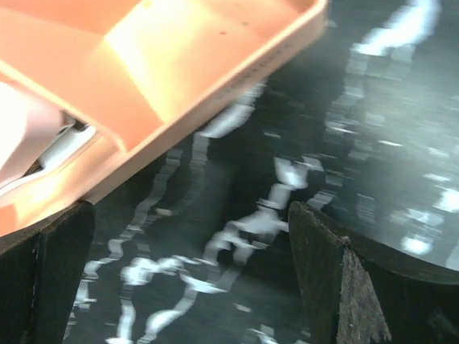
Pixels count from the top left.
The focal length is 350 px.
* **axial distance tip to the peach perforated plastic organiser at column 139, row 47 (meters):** 0.059
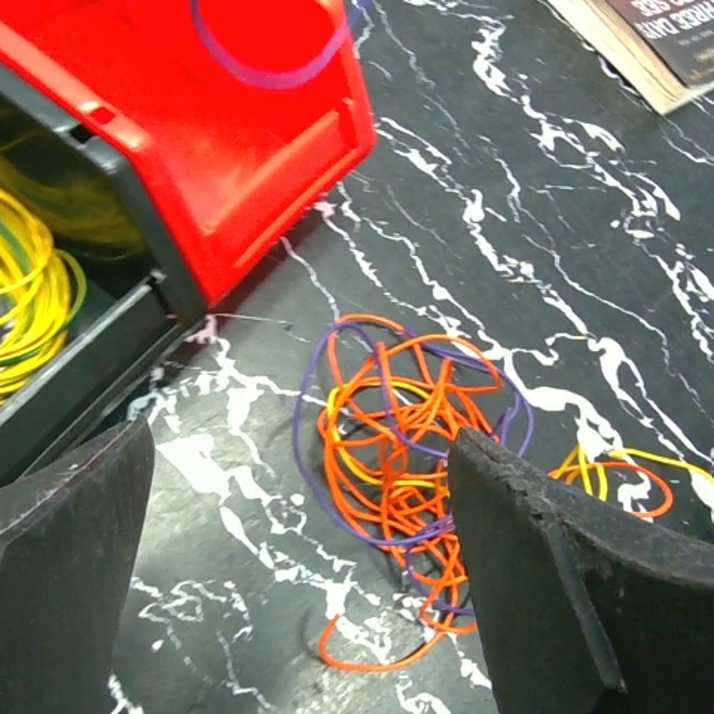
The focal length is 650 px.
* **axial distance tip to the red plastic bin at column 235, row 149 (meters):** 0.195
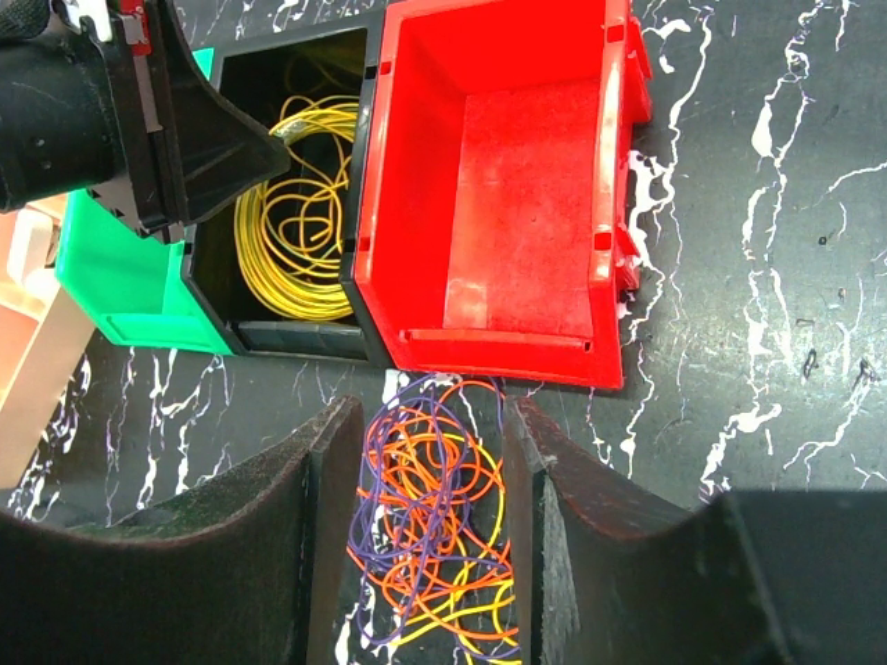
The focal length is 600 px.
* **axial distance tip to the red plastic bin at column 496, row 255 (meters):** 0.171
